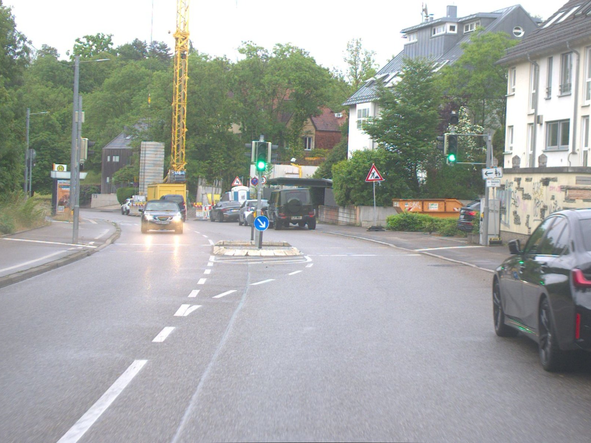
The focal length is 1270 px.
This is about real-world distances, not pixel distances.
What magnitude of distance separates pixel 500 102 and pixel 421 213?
59.2 feet

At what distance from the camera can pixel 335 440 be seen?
793 cm

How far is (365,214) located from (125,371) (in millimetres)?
54447

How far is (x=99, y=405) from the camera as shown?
9.29 metres

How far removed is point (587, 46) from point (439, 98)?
1413cm

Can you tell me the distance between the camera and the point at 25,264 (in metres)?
25.2

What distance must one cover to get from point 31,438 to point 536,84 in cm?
5281

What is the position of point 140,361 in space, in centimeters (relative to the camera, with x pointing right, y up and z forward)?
(-145, -130, 1184)

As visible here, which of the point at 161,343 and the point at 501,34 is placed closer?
the point at 161,343

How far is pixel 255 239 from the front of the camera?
132 ft

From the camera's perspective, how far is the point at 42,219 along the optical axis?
155ft

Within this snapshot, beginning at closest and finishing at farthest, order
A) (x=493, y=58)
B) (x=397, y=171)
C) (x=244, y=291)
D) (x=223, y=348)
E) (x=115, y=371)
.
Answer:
(x=115, y=371) → (x=223, y=348) → (x=244, y=291) → (x=397, y=171) → (x=493, y=58)

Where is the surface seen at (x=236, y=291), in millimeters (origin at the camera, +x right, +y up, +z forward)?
(-949, -1113, 20250)

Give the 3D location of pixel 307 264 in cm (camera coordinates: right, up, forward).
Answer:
(28, -95, 2844)

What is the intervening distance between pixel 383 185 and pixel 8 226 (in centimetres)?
2846

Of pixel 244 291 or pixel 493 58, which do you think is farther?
pixel 493 58

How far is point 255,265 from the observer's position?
28099 millimetres

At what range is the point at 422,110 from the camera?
6376 cm

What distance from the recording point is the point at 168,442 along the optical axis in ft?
25.9

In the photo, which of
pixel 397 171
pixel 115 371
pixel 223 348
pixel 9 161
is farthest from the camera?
pixel 397 171

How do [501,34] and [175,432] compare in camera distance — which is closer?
[175,432]

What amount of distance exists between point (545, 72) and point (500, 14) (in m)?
21.3

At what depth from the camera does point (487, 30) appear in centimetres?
7450
